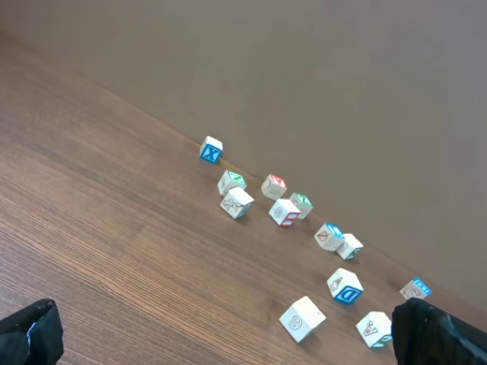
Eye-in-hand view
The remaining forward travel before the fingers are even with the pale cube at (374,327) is 23 centimetres.
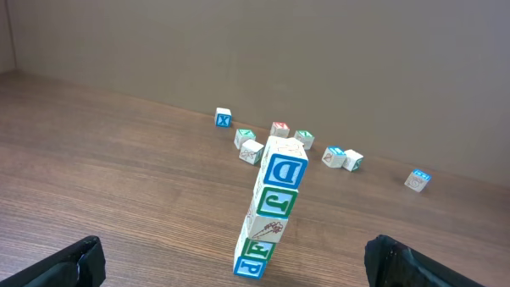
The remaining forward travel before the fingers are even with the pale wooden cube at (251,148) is 36 centimetres.
